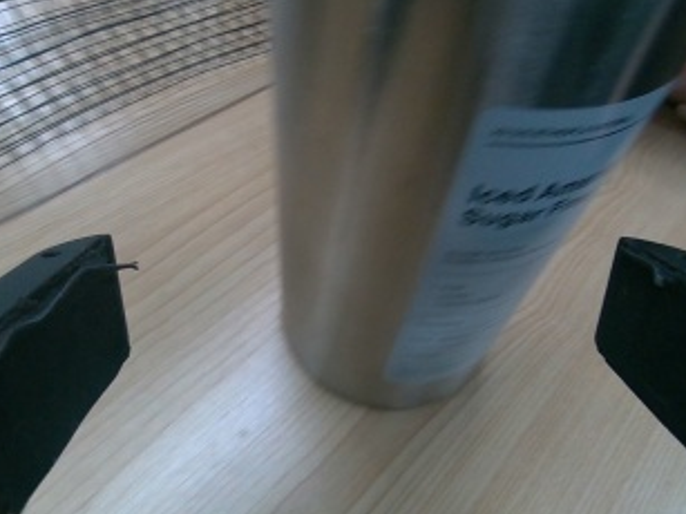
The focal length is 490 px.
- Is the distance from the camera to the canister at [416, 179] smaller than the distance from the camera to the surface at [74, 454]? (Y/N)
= Y
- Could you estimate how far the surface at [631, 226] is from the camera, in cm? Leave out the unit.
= 25.9
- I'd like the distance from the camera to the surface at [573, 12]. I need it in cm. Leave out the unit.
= 7.7
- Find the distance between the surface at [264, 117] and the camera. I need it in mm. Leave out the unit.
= 296
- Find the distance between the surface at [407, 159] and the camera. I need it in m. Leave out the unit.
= 0.103
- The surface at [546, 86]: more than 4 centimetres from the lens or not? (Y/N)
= Y
